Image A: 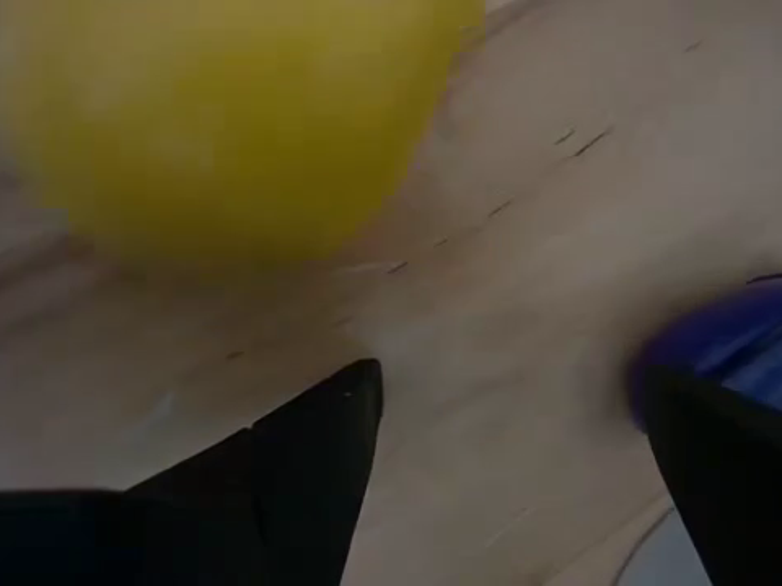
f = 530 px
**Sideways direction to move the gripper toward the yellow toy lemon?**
left

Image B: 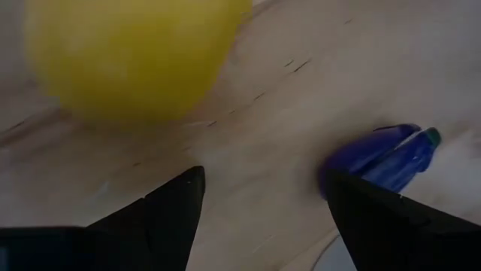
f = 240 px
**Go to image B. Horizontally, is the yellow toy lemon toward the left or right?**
left

